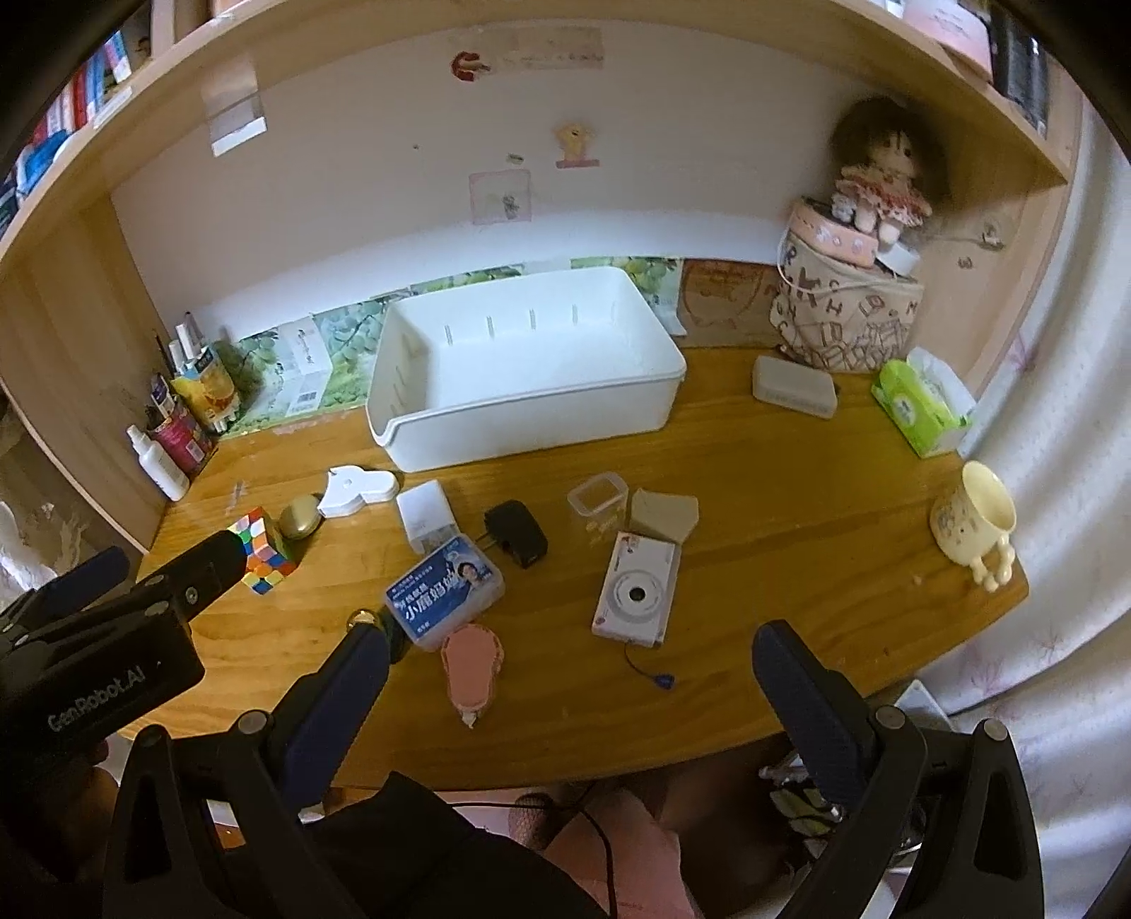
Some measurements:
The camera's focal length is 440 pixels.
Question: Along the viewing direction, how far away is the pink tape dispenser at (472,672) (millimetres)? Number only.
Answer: 306

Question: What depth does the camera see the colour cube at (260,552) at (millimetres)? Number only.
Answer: 326

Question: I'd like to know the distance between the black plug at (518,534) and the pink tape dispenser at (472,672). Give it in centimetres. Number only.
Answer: 12.2

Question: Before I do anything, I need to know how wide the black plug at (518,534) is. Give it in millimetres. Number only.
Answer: 42

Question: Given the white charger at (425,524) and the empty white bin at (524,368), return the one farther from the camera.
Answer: empty white bin

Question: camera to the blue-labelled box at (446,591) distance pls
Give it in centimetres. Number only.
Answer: 32.5

